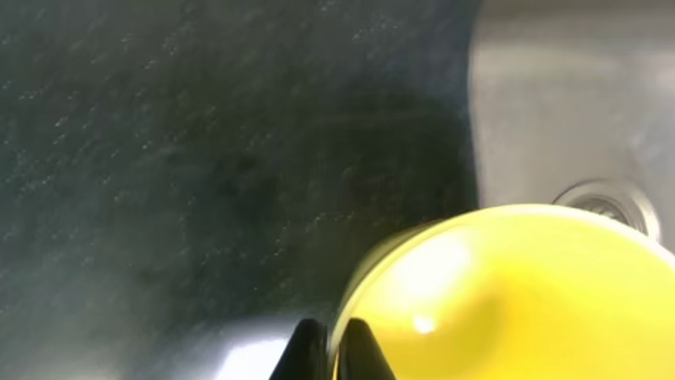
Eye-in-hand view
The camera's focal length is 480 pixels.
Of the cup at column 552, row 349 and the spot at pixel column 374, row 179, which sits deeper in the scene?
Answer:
The spot at pixel column 374, row 179
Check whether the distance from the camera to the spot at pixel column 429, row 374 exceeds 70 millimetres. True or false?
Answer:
True
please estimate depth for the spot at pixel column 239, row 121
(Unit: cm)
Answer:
15.5 centimetres
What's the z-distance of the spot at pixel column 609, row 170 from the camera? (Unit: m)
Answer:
0.196 metres
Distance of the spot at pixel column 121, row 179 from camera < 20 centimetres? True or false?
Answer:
True
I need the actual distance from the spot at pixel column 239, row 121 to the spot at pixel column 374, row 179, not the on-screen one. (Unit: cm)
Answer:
5.0 centimetres
